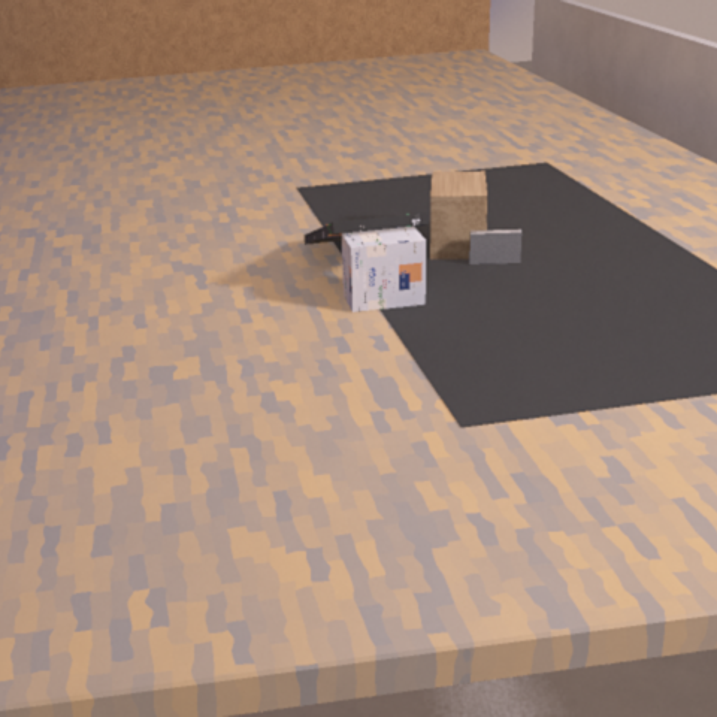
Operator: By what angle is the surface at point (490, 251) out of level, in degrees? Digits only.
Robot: 90
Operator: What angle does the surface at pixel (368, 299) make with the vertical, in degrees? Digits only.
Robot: 0
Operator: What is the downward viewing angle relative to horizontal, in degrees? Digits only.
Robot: 25
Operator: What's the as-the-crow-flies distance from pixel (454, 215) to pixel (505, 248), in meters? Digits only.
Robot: 0.063
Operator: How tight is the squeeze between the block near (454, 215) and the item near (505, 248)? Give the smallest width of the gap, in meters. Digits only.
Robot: 0.009
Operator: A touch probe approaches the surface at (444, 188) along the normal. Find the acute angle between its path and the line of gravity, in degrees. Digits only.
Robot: 1
